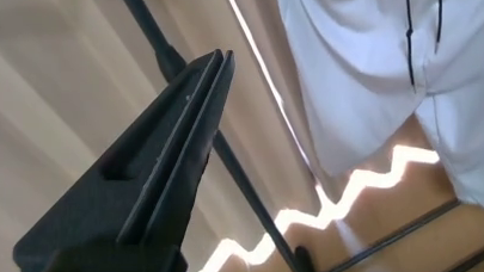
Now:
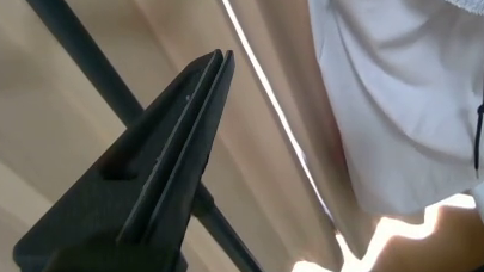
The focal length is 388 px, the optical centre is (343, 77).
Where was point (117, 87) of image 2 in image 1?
[142, 10]
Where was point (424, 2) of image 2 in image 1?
out of view
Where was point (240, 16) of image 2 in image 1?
out of view
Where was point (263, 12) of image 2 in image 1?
out of view
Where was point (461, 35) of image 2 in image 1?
out of view
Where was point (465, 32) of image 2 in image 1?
out of view
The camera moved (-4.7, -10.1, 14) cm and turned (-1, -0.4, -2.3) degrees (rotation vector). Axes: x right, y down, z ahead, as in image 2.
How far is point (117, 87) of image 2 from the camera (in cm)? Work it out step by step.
In image 1: (142, 10)
Lens distortion: small
Without the rotation = (142, 10) rotated by (1, 0.4, 2.3) degrees = (148, -5)
Parallax in y = -5 − 87 = -92 px
Pixels from centre = -5 − 77 = -82 px
Depth = (focal length × move down − pixels from centre × move ahead) ÷ parallax = (388 × (-10.1) − (-82) × 14) ÷ (-92) = (-3918.8 − (-1148)) ÷ (-92) = -2770.8 ÷ (-92) = 30.1 cm
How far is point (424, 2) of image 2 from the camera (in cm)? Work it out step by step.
In image 1: out of view, so can't triangulate
Estimated depth ≈ 40.3 cm
